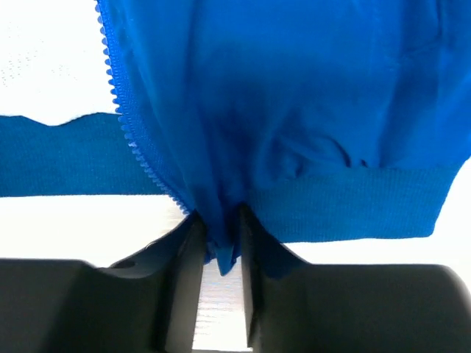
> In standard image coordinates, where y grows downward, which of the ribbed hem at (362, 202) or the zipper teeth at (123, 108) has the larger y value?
the ribbed hem
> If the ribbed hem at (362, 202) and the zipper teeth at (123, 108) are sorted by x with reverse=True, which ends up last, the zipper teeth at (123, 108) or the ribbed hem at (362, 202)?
the zipper teeth
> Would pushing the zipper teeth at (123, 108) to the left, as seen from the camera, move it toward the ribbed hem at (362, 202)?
no
